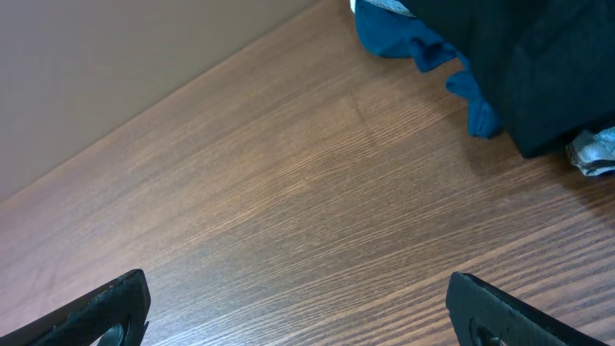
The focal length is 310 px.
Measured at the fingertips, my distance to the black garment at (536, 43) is 0.21 m.
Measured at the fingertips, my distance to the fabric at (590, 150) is 0.19 m.
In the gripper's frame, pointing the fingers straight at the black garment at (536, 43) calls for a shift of 0.14 m to the right and 0.06 m up.
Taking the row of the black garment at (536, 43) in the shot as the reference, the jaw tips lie below it.
